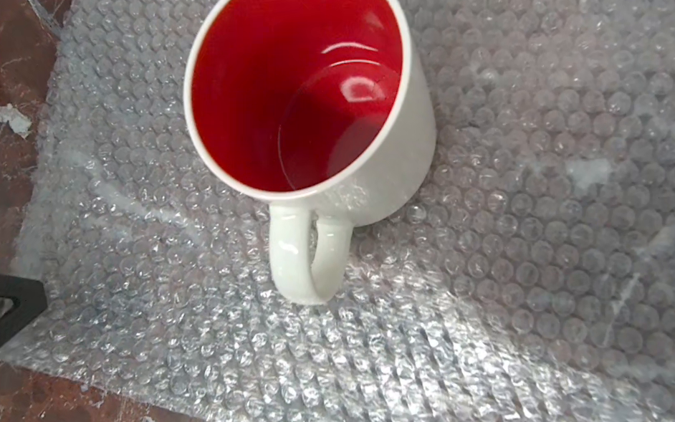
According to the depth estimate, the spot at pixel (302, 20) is 198 mm from the camera.
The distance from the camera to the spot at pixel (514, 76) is 223 mm.
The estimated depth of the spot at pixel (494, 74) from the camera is 226 mm.
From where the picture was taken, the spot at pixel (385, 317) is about 225 mm away.
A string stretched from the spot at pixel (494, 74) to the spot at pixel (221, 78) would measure 127 mm.
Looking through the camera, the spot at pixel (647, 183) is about 199 mm away.
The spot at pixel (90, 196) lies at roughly 289 mm from the camera.
